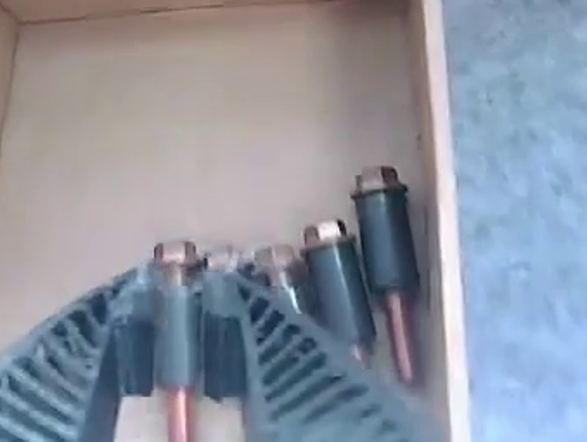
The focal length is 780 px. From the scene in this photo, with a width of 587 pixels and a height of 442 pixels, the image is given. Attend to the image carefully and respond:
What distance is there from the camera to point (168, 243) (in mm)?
303

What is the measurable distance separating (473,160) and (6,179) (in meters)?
0.188

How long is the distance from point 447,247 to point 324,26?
0.421ft

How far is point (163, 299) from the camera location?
113mm

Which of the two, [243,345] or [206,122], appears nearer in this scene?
[243,345]

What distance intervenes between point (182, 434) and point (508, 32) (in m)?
0.190

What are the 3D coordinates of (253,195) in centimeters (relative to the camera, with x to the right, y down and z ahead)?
(-1.5, -1.0, 29.8)

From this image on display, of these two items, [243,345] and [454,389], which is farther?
[454,389]

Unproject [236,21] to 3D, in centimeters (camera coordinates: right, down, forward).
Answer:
(-2.4, -8.3, 31.7)

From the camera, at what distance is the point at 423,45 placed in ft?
0.777

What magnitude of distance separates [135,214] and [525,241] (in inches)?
5.79

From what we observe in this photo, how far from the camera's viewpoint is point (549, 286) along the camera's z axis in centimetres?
27.0

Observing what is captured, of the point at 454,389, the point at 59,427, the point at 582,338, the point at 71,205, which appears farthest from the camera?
the point at 71,205

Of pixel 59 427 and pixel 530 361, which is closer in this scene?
pixel 59 427

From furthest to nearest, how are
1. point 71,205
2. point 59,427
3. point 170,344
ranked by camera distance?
point 71,205
point 170,344
point 59,427

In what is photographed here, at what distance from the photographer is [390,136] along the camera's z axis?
0.958ft

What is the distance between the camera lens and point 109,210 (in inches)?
12.25

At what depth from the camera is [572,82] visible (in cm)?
28.3

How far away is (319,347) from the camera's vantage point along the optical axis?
10.5 cm

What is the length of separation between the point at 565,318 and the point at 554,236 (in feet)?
0.089

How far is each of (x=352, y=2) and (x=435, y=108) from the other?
4.15 inches

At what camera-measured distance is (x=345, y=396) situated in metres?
0.097

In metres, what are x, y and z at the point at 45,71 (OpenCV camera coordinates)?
(-0.107, -0.064, 0.330)
